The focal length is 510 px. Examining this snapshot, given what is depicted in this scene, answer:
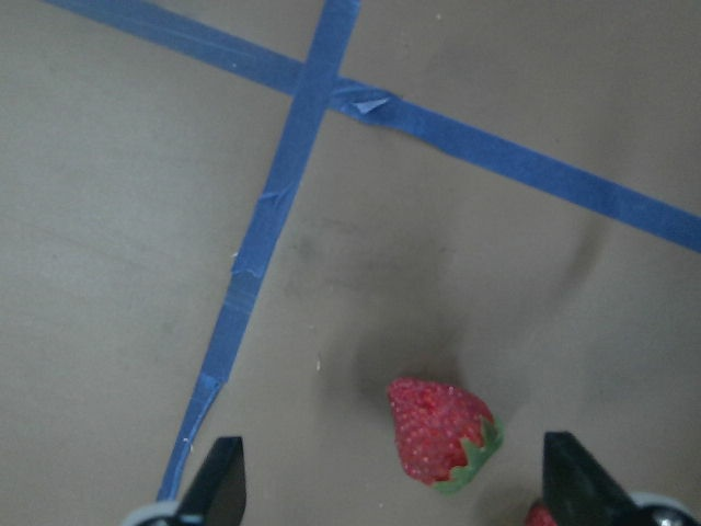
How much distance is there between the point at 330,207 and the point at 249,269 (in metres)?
0.03

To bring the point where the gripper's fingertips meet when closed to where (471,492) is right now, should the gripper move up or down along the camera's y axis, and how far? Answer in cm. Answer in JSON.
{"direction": "down", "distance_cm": 2.4}

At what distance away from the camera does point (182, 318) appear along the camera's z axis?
0.556ft

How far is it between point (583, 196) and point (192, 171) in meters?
0.12

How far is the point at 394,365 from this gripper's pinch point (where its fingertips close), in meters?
0.03

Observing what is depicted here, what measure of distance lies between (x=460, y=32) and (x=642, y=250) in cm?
8.7

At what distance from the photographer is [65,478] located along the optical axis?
0.19 meters

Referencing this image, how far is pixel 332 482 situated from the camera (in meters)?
0.18

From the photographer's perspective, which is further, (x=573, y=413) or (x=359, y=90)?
(x=573, y=413)

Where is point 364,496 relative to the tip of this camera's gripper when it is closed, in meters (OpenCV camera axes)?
(-0.008, 0.027, 0.024)

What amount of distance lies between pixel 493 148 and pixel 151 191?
0.348ft

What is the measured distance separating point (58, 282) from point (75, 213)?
0.080 feet

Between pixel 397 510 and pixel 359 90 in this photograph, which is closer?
pixel 359 90

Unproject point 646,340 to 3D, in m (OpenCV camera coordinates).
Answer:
(0.097, 0.025, 0.166)

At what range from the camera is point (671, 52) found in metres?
0.14

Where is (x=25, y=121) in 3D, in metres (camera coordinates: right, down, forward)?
(-0.100, -0.044, 0.155)

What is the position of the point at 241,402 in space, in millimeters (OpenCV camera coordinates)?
(-38, 48, 176)

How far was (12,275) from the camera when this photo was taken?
0.550 ft

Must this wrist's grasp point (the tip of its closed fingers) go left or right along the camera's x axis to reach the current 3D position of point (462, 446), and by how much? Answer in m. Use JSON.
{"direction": "right", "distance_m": 0.020}

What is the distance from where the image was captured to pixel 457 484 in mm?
149

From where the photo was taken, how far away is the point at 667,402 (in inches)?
6.75

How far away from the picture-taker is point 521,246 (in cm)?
16.0

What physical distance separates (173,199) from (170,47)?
0.04 metres

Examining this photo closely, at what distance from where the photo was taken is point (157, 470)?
0.18 meters

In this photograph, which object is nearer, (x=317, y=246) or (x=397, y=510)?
(x=317, y=246)
